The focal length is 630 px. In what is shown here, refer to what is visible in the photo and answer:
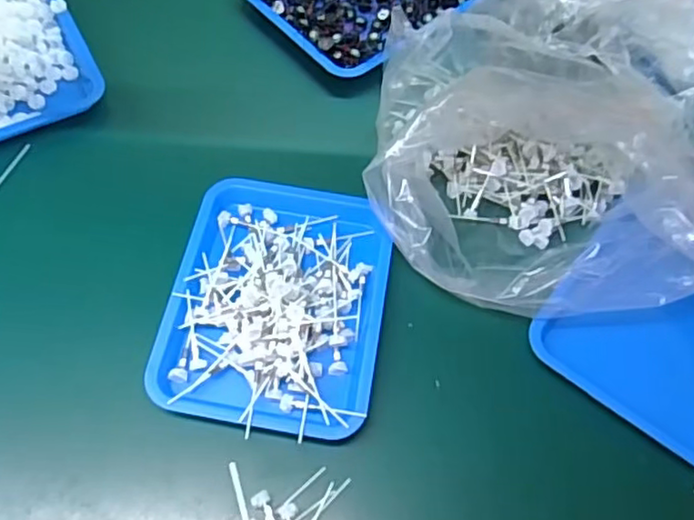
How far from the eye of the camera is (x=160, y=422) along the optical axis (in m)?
0.64

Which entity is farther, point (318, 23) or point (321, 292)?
point (318, 23)

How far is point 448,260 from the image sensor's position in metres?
0.70

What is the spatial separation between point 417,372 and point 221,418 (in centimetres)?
21.1

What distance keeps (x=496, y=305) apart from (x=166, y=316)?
0.36 metres

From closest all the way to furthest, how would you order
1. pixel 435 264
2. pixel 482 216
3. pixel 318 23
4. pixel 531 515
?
pixel 531 515 → pixel 435 264 → pixel 482 216 → pixel 318 23

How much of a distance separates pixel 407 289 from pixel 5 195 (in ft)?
1.67

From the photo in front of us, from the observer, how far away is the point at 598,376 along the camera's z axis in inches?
26.90

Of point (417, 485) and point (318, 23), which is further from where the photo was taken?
point (318, 23)

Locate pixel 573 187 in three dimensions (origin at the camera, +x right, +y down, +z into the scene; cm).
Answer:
(27.0, -8.6, 76.2)

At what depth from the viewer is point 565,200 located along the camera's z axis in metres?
0.77

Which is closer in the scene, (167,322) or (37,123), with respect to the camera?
(167,322)

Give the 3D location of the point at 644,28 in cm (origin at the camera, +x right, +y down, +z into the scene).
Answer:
(37.2, -29.0, 80.1)

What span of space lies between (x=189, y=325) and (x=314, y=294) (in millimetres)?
139

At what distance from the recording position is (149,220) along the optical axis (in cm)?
79.4

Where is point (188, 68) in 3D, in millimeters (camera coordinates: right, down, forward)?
(-222, -269, 878)

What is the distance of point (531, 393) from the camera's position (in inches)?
26.48

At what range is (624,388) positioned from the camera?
0.68m

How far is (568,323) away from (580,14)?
36.4 centimetres

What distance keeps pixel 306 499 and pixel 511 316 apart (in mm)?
296

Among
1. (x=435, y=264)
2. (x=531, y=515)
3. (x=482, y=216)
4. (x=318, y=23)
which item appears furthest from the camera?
(x=318, y=23)

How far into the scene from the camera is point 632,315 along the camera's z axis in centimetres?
75.3

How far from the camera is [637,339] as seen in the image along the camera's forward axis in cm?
73.2
